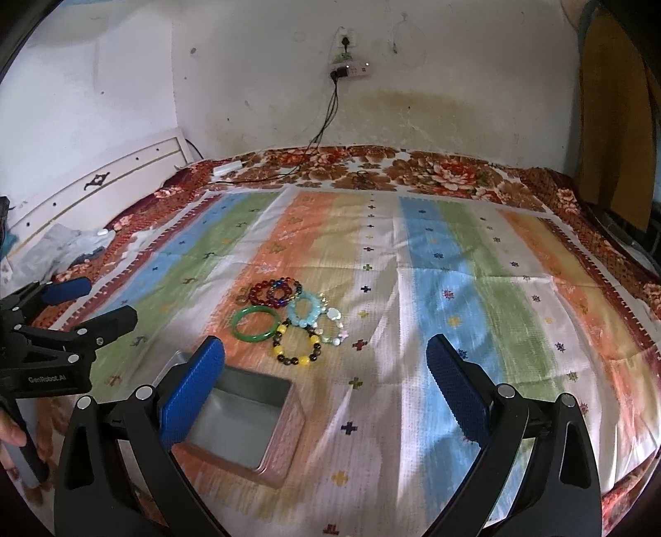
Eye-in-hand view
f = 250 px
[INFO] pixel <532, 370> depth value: 24 centimetres
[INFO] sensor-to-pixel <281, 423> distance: 17 centimetres
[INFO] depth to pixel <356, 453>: 19 centimetres
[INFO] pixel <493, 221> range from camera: 61 centimetres
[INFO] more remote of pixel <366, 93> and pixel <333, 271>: pixel <366, 93>
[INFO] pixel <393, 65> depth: 77 centimetres
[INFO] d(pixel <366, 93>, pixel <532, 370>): 109 centimetres
